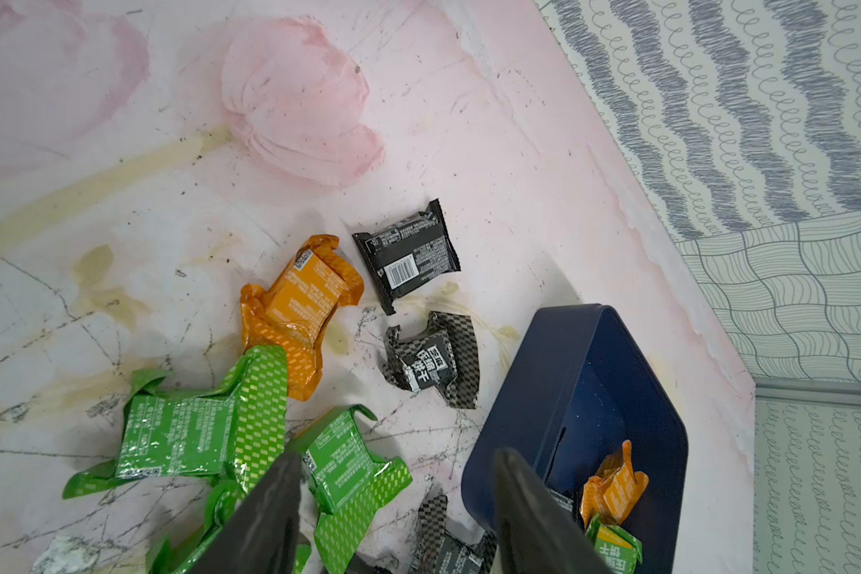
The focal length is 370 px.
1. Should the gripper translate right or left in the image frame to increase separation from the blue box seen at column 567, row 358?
left
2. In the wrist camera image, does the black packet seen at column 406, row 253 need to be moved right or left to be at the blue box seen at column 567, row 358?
right
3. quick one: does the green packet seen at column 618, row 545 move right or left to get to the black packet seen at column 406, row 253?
left
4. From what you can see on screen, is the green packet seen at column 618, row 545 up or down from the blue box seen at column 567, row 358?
down
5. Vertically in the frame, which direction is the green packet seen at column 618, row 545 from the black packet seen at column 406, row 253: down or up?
down
